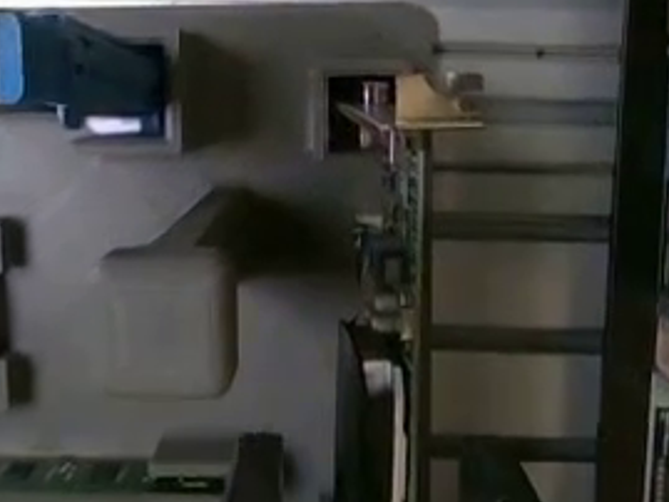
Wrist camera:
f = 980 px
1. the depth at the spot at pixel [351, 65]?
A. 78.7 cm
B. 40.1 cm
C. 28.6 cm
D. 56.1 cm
C. 28.6 cm
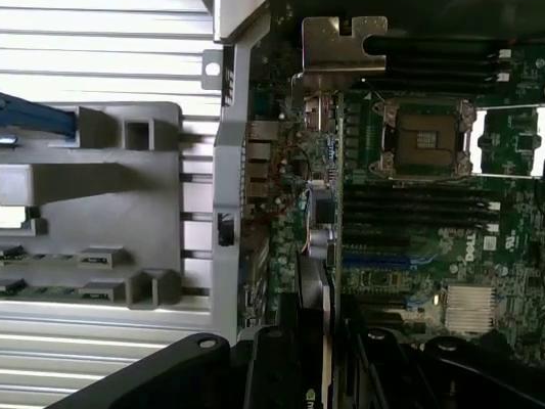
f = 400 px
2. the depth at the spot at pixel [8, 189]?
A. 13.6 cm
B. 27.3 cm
B. 27.3 cm
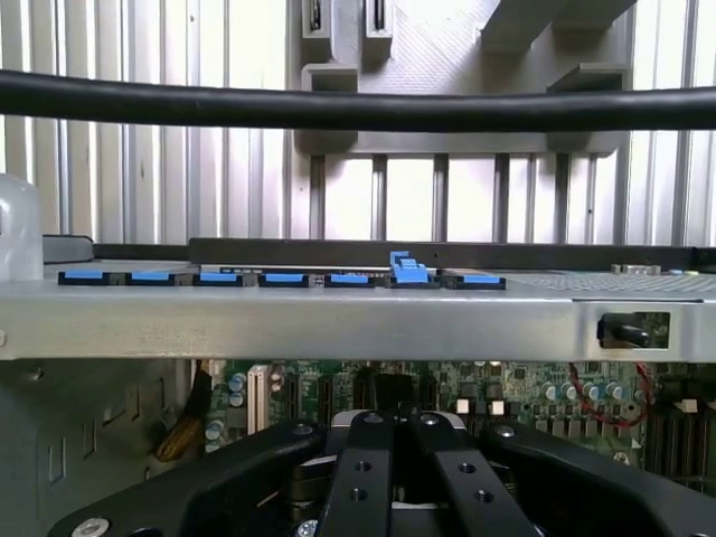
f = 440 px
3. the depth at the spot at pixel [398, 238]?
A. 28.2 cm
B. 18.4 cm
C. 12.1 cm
A. 28.2 cm
